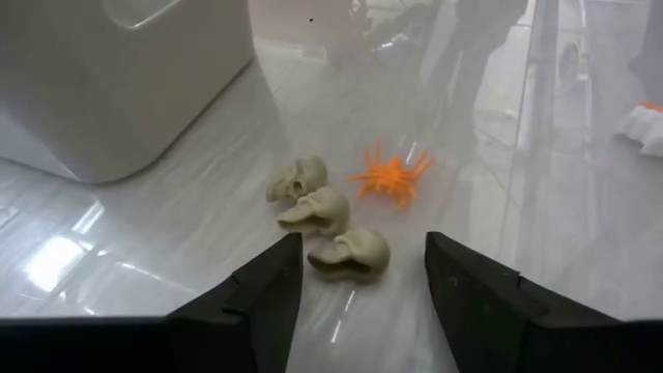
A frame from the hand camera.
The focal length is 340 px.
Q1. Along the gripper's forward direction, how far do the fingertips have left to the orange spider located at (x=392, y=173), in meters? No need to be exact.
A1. Moving straight along its axis, the tool tip reaches the level of the orange spider located at (x=392, y=173) after 0.03 m.

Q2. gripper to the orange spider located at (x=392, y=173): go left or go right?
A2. To grasp the orange spider located at (x=392, y=173), the jaws have to slide right.

